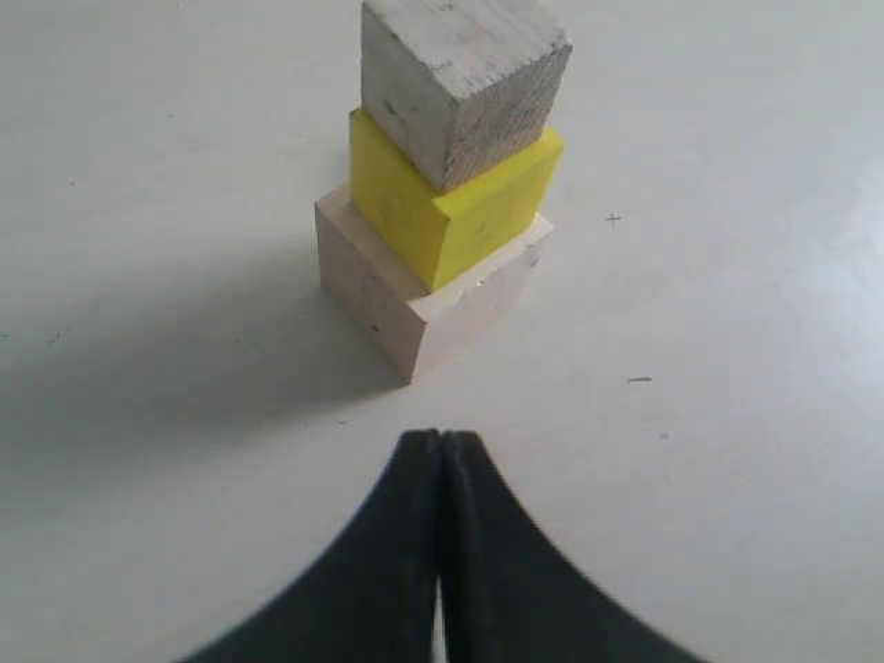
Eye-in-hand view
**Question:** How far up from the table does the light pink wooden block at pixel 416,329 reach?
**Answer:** 8.0 cm

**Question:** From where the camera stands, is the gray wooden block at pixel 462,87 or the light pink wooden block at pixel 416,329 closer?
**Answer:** the gray wooden block

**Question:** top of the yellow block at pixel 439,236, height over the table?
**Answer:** 14.0 cm

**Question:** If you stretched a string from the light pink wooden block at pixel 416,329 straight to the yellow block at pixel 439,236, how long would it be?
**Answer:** 5.9 cm

